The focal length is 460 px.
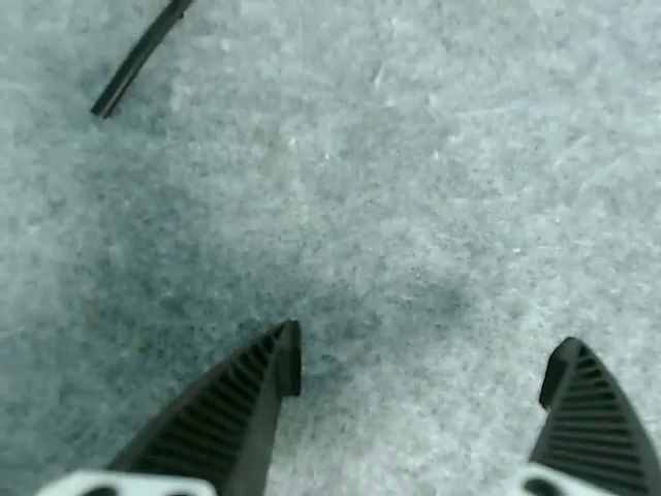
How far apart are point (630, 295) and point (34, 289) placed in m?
0.19

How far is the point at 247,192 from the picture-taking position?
14.8 cm

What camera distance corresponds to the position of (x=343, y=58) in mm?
168

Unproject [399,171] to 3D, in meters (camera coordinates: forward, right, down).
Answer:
(0.158, 0.019, -0.026)

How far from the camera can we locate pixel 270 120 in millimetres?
157

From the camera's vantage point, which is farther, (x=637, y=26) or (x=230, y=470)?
(x=637, y=26)

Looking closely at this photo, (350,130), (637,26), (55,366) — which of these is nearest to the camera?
(55,366)

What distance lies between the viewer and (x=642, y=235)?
0.16 m

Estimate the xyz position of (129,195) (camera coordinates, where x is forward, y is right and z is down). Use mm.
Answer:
(145, -66, -16)

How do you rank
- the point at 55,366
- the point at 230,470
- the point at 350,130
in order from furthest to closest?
the point at 350,130, the point at 55,366, the point at 230,470

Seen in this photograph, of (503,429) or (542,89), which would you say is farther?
(542,89)

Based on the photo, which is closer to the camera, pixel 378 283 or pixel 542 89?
pixel 378 283

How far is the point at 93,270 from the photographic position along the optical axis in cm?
13.8

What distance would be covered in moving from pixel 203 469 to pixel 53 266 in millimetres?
91

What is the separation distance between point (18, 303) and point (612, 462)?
0.499ft

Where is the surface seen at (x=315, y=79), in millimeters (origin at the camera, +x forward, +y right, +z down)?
(164, -9, -60)

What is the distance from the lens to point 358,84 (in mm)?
166

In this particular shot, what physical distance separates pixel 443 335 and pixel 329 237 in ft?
0.15

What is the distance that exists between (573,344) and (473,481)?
0.06m

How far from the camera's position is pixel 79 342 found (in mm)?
134

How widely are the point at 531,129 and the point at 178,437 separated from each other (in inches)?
5.97

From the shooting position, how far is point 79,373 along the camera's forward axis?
13.2cm

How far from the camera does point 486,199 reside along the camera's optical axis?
0.524ft
